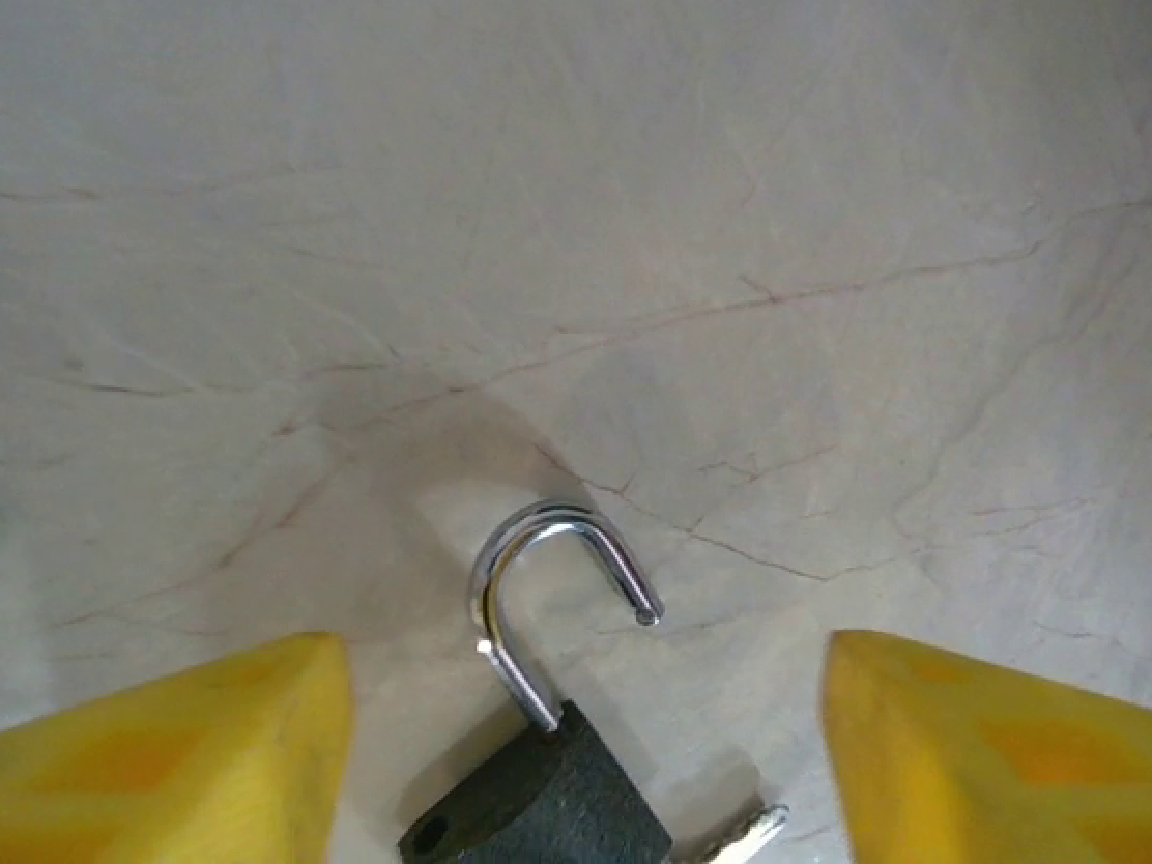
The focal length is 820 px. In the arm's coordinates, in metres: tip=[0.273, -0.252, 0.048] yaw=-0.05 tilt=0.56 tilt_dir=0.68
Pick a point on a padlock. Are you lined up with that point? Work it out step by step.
Padlock: pixel (545, 786)
Spot straight below the gripper: (500, 595)
Offset right in the picture ≈ 0.002 m
Offset up in the picture ≈ -0.025 m
Picture right, in the arm's axes = (cos(yaw), sin(yaw)) = (cos(-0.05), sin(-0.05)) = (0.999, -0.050)
Picture up, in the arm's axes = (-sin(yaw), cos(yaw)) = (0.050, 0.999)
Move = offset right · picture right + offset up · picture up = 0.002 · (0.999, -0.050) + (-0.025) · (0.050, 0.999) = (0.001, -0.025) m
Target = tip + move = (0.273, -0.252) + (0.001, -0.025) = (0.274, -0.277) m
Length of the move = √(0.001² + (-0.025)²) = 0.025 m
Lined up (within 0.02 m)? 0.025 ≥ 0.02, so no
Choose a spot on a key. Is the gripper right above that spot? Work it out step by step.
Key: pixel (751, 833)
Spot straight below the gripper: (500, 595)
Offset right in the picture ≈ 0.045 m
Offset up in the picture ≈ -0.051 m
Picture right, in the arm's axes = (cos(yaw), sin(yaw)) = (cos(-0.05), sin(-0.05)) = (0.999, -0.050)
Picture up, in the arm's axes = (-sin(yaw), cos(yaw)) = (0.050, 0.999)
Move = offset right · picture right + offset up · picture up = 0.045 · (0.999, -0.050) + (-0.051) · (0.050, 0.999) = (0.042, -0.053) m
Target = tip + move = (0.273, -0.252) + (0.042, -0.053) = (0.315, -0.305) m
Length of the move = √(0.042² + (-0.053)²) = 0.068 m
Lined up (within 0.02 m)? 0.068 ≥ 0.02, so no
